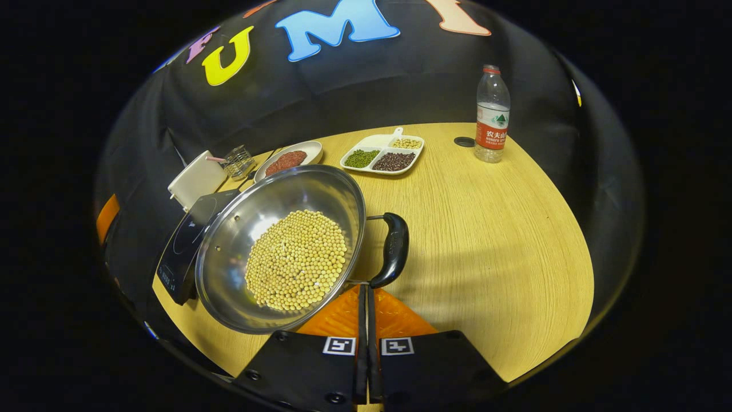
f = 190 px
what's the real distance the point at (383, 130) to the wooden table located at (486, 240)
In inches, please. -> 18.1 in
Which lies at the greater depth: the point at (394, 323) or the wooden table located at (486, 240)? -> The wooden table located at (486, 240)
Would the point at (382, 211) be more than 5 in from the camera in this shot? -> Yes
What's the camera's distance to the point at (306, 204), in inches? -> 11.4 in
